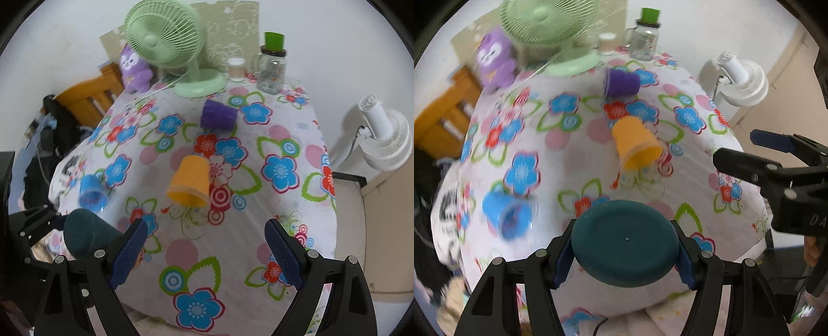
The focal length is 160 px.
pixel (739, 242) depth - 239 millimetres.
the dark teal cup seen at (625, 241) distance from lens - 83 millimetres.
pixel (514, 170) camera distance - 256 millimetres.
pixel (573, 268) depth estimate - 212 millimetres.
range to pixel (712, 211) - 257 millimetres.
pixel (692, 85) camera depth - 378 millimetres.
